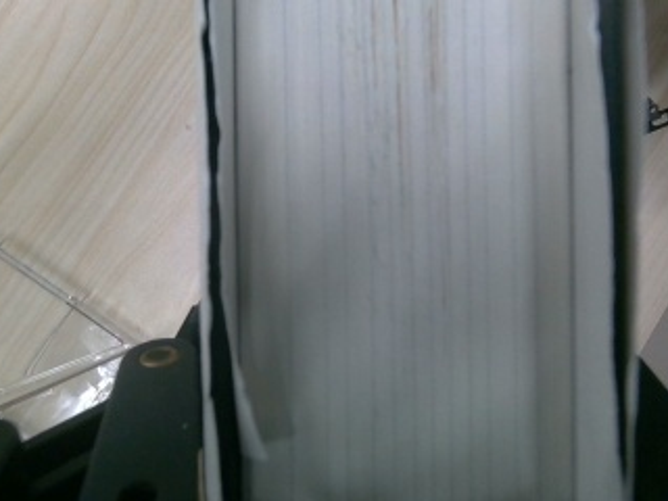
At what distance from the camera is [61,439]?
6.2 cm

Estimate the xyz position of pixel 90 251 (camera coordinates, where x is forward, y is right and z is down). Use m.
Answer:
(0.244, -0.135, 0.001)

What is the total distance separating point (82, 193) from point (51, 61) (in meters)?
0.078

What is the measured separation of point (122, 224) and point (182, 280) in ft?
0.151

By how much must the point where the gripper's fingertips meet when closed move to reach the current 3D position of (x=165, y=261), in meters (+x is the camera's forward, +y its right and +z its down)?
(0.132, -0.097, -0.001)

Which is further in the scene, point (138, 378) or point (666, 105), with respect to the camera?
point (666, 105)

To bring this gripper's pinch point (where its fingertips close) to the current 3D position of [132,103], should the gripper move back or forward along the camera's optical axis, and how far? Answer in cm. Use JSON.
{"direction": "forward", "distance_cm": 13.5}

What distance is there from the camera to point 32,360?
239mm

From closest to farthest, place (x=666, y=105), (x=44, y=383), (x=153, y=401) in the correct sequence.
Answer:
1. (x=153, y=401)
2. (x=44, y=383)
3. (x=666, y=105)

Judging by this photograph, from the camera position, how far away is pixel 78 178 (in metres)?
0.245

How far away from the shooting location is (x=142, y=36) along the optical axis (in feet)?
0.825

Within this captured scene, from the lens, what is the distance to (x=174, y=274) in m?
0.246

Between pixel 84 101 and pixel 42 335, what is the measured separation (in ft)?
0.434

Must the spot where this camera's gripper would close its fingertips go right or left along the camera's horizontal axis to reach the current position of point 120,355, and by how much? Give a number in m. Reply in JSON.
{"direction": "left", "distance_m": 0.122}

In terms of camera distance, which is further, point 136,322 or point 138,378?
point 136,322

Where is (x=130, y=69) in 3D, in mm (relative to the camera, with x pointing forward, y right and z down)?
(250, -115, -102)

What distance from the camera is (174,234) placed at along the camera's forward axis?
0.810 feet

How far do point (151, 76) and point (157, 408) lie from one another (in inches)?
9.38

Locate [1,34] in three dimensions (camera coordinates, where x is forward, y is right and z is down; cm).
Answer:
(24.6, -18.9, -12.3)

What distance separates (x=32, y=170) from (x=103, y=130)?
45 millimetres

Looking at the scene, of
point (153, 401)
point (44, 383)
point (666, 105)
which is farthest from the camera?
point (666, 105)

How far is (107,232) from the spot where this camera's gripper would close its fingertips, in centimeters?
18.5

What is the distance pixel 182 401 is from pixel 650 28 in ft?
1.061

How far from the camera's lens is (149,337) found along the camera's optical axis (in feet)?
0.800

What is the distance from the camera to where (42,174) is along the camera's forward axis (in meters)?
0.244

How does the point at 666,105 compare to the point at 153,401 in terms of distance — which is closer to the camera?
the point at 153,401

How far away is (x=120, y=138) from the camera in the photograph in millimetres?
248
